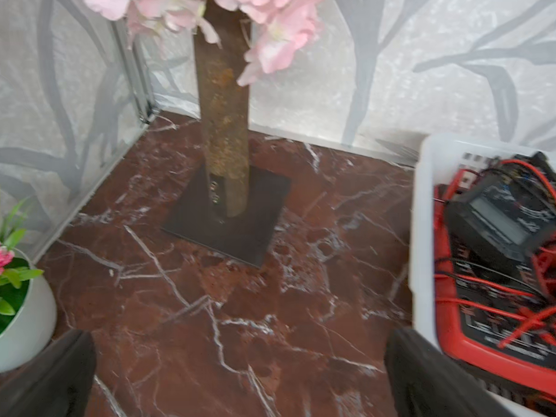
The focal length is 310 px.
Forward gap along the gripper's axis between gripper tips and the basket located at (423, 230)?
around 16.0 centimeters
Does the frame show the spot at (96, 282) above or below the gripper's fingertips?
above
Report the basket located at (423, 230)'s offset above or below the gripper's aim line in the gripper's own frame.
8.1 centimeters down
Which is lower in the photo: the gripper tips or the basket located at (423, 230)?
the gripper tips
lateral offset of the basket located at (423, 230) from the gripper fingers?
16.7 centimeters right
